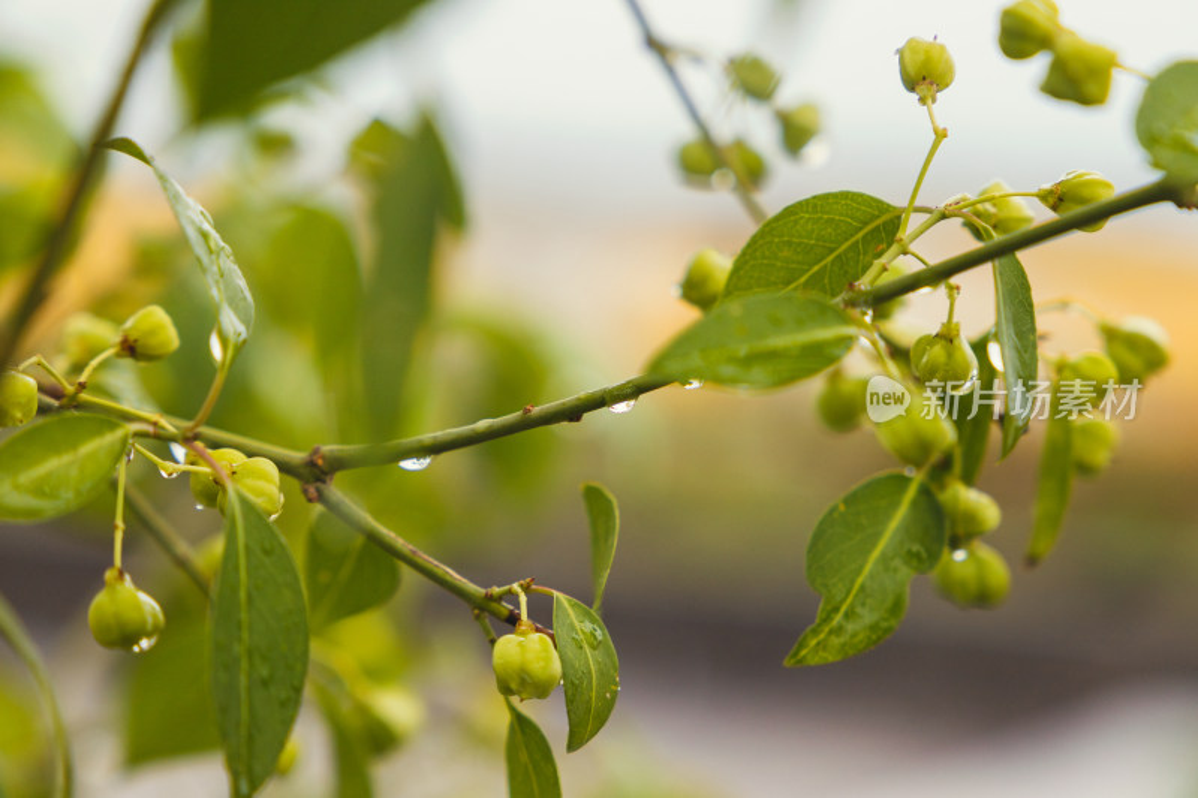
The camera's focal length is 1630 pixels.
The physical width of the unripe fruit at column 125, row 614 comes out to 0.4 inches.
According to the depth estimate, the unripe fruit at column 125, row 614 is 8.3 inches from the camera.
